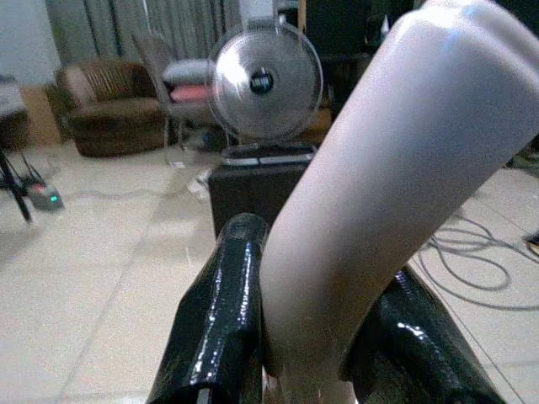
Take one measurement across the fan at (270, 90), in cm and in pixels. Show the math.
True span ~ 38.9 cm
Endpoints: (210, 95), (321, 87)
Apparent span = sqrt((321 - 210)**2 + (95 - 87)**2) = 111 px
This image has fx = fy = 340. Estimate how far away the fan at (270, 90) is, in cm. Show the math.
Depth = focal length * true span / apparent span = 340 * 38.9 / 111 = 119.2 cm
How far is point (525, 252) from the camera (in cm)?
113.0
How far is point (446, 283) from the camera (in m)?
1.023
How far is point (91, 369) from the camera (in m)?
0.834
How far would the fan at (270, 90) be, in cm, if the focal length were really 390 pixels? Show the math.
Depth = focal length * true span / apparent span = 390 * 38.9 / 111 = 136.7 cm
